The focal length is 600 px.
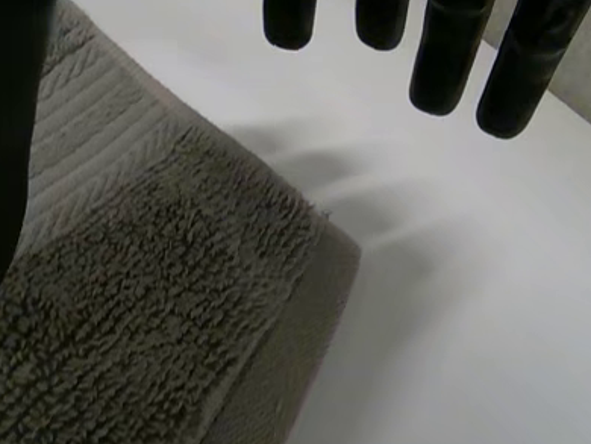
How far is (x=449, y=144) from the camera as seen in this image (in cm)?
30.7

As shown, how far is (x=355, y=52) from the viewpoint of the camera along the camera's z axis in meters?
0.341

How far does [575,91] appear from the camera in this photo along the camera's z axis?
48.9 centimetres

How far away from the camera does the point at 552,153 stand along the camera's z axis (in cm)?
38.0

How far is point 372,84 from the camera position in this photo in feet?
1.044

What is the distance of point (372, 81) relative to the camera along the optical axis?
32.2 centimetres

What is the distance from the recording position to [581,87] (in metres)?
0.486

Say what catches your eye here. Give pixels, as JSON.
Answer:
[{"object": "grey towel", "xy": [79, 415]}, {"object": "white table", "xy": [517, 387]}]
